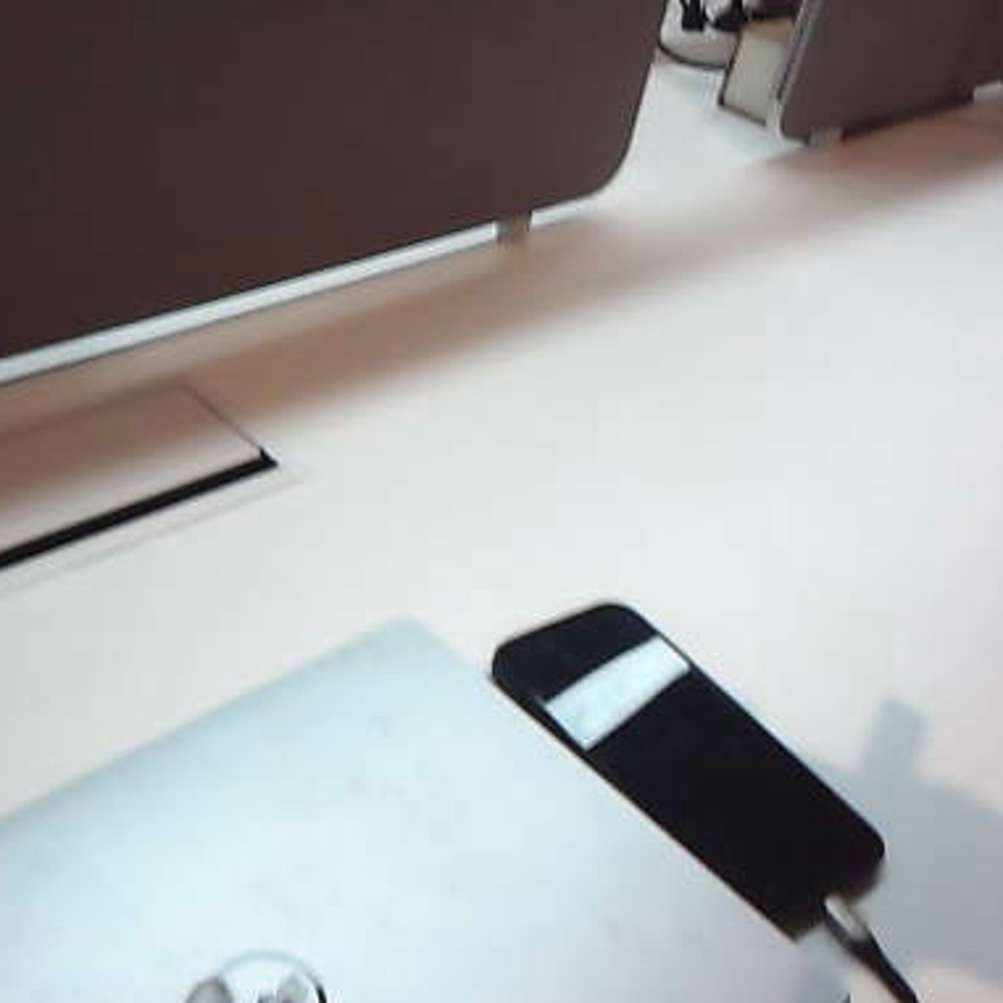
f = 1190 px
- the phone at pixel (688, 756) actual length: 164 mm
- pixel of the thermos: not visible
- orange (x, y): not in view
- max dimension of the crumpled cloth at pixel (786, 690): not in frame
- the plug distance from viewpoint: 439 mm
